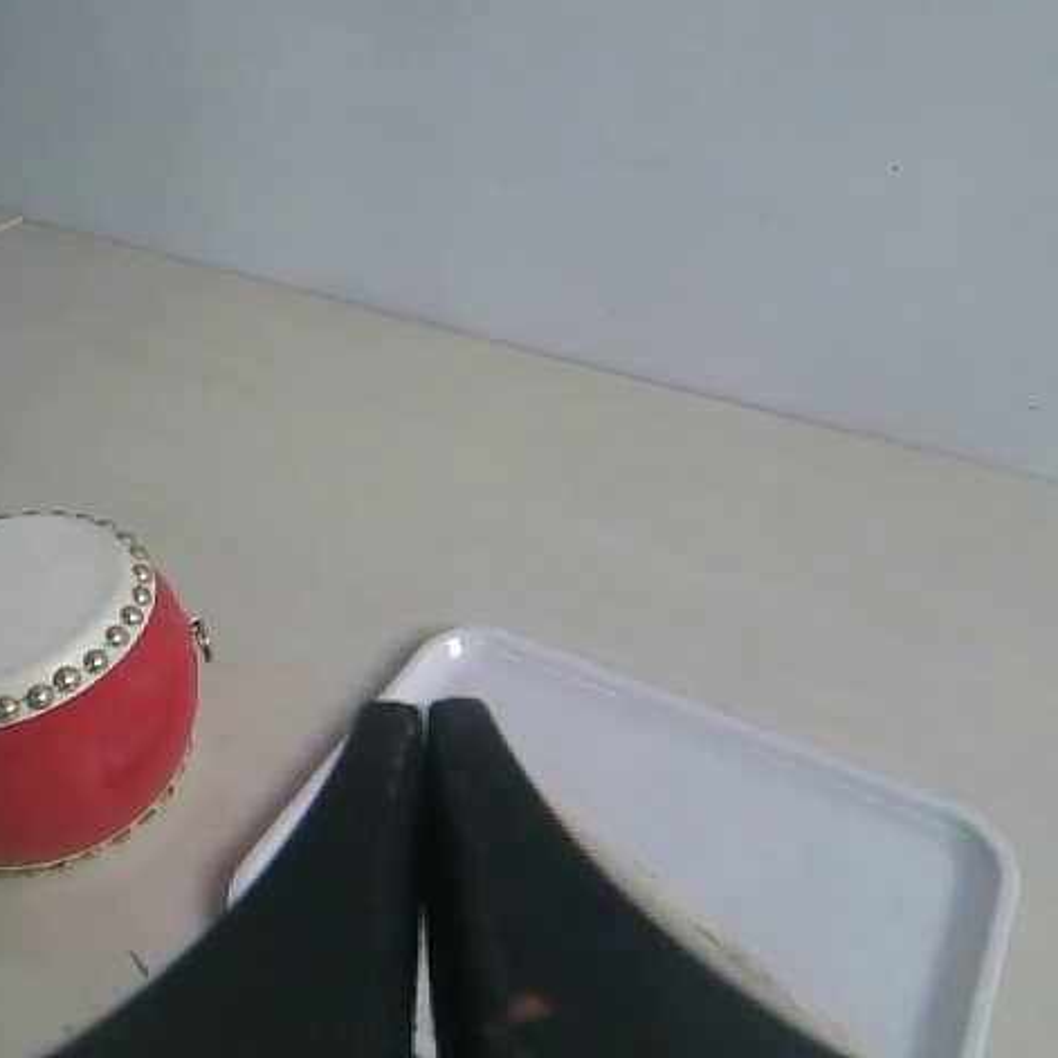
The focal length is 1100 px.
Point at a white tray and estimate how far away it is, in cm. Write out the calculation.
Location: (859, 883)
Edges: (514, 636), (996, 986)
Size in the image = √((996 − 514)² + (986 − 636)²) = 596 px
True size ≈ 23.7 cm
Depth = focal length × true size / size in the image = 1100 × 23.7 / 596 = 43.7 cm
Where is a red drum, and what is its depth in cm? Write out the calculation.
Location: (21, 659)
Edges: (18, 518), (31, 868)
Size in the image = √((31 − 18)² + (868 − 518)²) = 350 px
True size ≈ 14.3 cm
Depth = focal length × true size / size in the image = 1100 × 14.3 / 350 = 44.9 cm
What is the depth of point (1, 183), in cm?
102.9
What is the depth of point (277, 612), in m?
0.577
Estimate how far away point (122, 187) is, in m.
0.932
